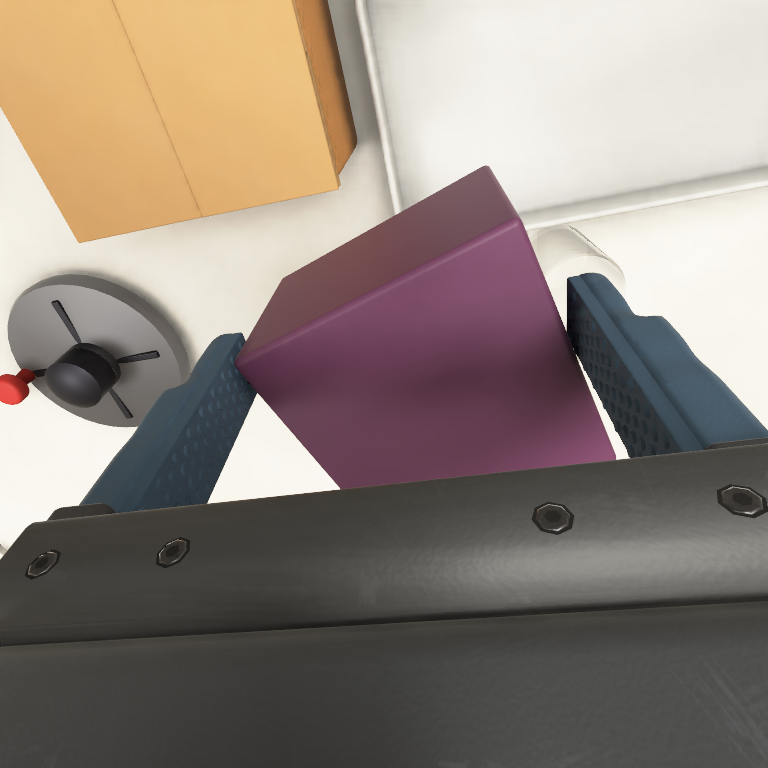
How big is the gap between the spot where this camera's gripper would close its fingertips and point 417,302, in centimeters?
2.5

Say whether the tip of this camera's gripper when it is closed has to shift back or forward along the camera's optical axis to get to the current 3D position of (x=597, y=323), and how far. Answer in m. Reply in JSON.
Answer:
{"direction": "back", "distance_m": 0.037}

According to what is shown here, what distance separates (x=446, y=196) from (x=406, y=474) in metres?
0.09

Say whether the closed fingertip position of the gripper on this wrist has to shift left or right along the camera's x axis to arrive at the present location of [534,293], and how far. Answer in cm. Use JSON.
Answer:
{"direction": "right", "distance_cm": 3.3}

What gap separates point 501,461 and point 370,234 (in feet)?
0.30

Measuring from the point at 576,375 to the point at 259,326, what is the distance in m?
0.10

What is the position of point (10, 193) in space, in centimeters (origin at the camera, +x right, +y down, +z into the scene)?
(-32.0, -16.3, 41.1)

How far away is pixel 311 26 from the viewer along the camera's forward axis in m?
0.26

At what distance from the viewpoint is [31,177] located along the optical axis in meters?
0.40

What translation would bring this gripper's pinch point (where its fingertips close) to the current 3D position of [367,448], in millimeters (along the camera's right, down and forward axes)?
(-11, 37, 7)

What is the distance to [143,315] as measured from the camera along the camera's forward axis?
0.45 metres

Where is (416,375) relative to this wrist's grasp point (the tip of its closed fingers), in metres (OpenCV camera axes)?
(0.004, 0.014, -0.011)

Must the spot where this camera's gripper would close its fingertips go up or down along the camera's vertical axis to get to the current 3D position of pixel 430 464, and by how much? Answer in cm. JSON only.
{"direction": "down", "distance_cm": 4.3}

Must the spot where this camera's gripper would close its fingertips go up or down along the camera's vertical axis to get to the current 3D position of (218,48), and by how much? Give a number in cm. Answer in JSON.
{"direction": "up", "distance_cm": 14.9}

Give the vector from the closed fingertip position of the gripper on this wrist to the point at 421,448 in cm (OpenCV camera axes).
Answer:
(0.7, 3.7, 0.5)

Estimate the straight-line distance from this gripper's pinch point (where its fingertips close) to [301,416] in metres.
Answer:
0.04

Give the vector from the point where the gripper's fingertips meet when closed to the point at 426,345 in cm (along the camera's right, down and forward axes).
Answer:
(0.6, 0.5, -1.7)

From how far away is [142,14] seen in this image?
0.23 metres

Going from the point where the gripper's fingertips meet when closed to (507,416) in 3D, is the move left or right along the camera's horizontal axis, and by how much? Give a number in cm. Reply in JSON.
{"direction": "right", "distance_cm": 3.3}

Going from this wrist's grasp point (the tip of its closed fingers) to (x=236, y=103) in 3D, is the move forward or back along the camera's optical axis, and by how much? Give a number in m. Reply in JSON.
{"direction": "forward", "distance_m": 0.097}
